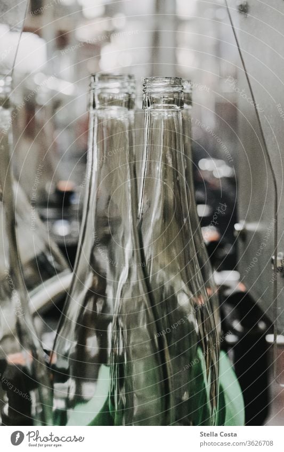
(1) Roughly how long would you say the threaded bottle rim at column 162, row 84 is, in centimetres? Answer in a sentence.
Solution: Based on the photo, the length of the threaded bottle rim at column 162, row 84 is estimated at 2.6 cm.
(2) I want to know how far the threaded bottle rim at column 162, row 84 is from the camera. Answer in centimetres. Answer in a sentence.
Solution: The range from the camera to the threaded bottle rim at column 162, row 84 is 40.2 cm.
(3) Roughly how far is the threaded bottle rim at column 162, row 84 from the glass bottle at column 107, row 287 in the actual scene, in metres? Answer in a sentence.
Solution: The segment joining the threaded bottle rim at column 162, row 84 and the glass bottle at column 107, row 287 has a length of 0.141 m.
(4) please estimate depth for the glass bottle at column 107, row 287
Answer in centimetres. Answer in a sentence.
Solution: The glass bottle at column 107, row 287 appears at a camera distance of 41.9 cm.
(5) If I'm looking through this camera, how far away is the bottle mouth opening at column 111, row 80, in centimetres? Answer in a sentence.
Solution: The camera is separated from the bottle mouth opening at column 111, row 80 by 40.0 cm.
